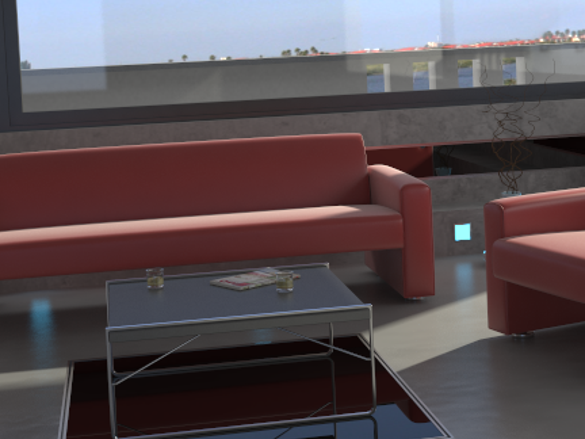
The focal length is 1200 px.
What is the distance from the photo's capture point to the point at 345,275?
295 inches

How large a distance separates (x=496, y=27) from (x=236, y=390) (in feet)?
13.3

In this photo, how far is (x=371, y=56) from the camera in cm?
818

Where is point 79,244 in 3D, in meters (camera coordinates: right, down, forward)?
(-1.09, 0.12, 6.22)

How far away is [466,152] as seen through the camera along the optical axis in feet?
27.0

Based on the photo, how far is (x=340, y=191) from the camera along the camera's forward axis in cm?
722

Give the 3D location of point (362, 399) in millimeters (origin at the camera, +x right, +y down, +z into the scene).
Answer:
(287, 729, 4990)

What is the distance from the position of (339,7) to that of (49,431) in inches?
165

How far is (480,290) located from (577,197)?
1249 millimetres

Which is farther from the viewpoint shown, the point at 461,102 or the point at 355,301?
the point at 461,102

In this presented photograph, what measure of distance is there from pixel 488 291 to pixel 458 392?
2.97 feet

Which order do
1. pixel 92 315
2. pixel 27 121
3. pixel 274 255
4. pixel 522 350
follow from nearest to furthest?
pixel 522 350
pixel 274 255
pixel 92 315
pixel 27 121

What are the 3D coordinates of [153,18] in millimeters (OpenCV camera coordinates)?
(-921, -1333, 7922)

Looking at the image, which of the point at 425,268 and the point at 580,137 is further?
the point at 580,137

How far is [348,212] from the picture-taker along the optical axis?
6587 millimetres

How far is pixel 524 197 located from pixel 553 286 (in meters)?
0.70

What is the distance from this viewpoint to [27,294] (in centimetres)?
746

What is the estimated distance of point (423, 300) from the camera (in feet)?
22.0

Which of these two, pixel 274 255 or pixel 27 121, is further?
pixel 27 121

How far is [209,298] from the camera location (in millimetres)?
5044

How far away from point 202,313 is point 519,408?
1.29 metres

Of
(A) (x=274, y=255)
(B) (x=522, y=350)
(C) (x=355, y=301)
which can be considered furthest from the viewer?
(A) (x=274, y=255)

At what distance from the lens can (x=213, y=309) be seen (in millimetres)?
4836
